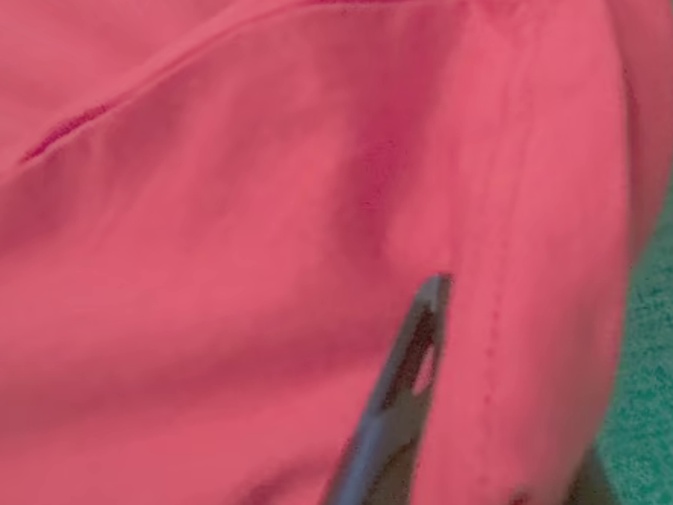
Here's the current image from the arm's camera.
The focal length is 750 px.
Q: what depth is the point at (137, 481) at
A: 0.133 metres
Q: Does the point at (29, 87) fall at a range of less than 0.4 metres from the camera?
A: yes
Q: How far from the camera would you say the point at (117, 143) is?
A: 0.146 metres
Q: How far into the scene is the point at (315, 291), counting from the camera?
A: 0.122 metres
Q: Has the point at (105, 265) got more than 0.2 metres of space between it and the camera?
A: no
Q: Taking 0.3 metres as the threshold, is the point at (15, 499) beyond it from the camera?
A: no
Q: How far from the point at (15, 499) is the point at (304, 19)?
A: 0.099 metres
